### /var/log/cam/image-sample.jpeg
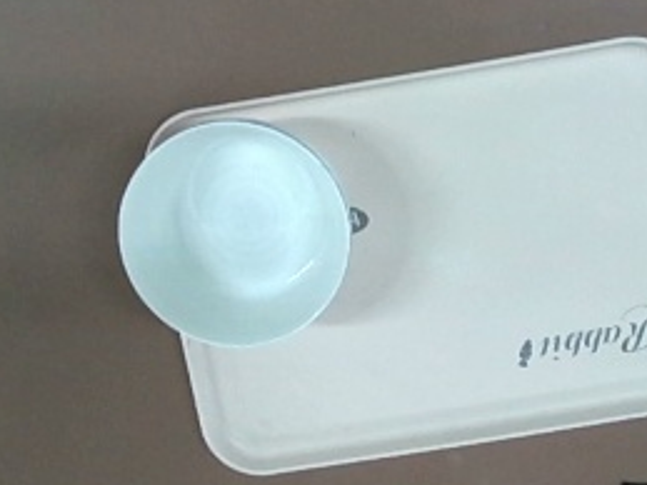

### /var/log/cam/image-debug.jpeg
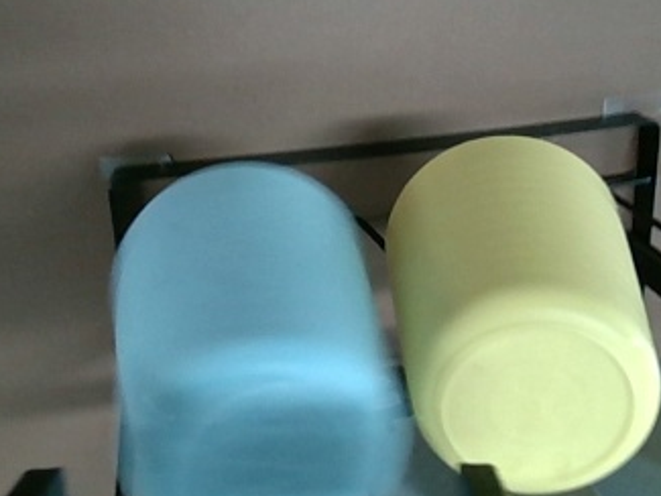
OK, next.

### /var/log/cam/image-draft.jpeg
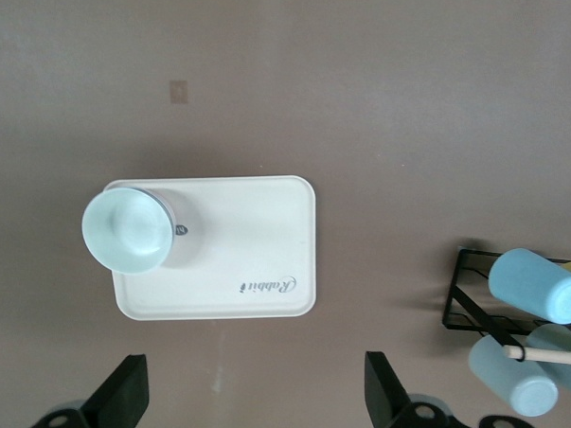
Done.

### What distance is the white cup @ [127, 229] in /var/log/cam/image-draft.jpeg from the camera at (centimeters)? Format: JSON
{"result_cm": 52.0}

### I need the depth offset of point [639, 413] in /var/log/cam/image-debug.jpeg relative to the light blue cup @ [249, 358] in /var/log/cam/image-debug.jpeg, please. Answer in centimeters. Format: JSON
{"result_cm": 2.8}

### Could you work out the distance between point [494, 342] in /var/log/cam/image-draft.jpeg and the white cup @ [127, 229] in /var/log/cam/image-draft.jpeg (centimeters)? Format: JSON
{"result_cm": 52.9}

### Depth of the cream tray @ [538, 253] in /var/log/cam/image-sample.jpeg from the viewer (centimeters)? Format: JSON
{"result_cm": 54.8}

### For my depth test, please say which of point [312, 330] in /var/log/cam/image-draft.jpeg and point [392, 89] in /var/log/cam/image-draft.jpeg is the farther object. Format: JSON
{"result": "point [312, 330] in /var/log/cam/image-draft.jpeg"}

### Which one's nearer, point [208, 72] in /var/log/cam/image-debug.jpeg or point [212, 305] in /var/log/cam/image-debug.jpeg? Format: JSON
{"result": "point [212, 305] in /var/log/cam/image-debug.jpeg"}

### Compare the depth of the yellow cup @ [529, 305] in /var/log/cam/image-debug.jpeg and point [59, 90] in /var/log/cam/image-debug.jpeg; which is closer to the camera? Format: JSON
{"result": "yellow cup @ [529, 305] in /var/log/cam/image-debug.jpeg"}

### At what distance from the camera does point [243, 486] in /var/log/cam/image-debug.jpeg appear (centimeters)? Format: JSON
{"result_cm": 16.5}

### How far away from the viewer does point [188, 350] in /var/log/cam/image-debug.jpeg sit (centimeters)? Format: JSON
{"result_cm": 16.1}

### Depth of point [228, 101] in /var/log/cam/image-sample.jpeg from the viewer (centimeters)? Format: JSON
{"result_cm": 54.1}

